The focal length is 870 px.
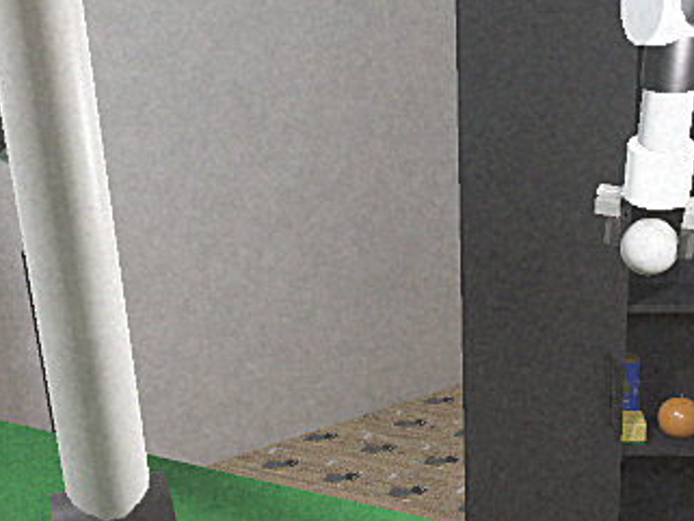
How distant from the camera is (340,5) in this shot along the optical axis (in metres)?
2.826

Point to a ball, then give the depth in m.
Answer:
[649,247], 0.832 m

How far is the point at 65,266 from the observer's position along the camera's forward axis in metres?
0.434

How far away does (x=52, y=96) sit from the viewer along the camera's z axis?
1.377ft

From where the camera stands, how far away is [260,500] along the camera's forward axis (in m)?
0.890
